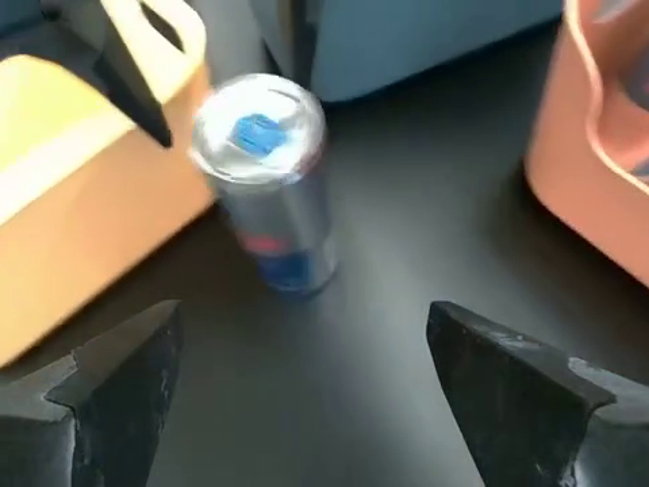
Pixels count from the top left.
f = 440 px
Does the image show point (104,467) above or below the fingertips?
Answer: below
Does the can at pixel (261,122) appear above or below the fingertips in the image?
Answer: above
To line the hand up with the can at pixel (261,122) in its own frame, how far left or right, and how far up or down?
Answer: 0.5 inches to the left and 1.6 inches up
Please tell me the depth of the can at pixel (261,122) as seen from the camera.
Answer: 6.8 inches
